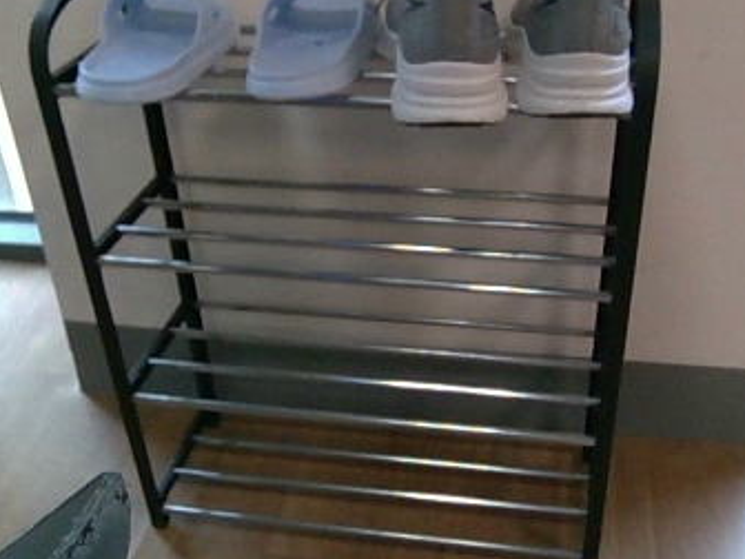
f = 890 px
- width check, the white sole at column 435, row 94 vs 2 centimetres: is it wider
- yes
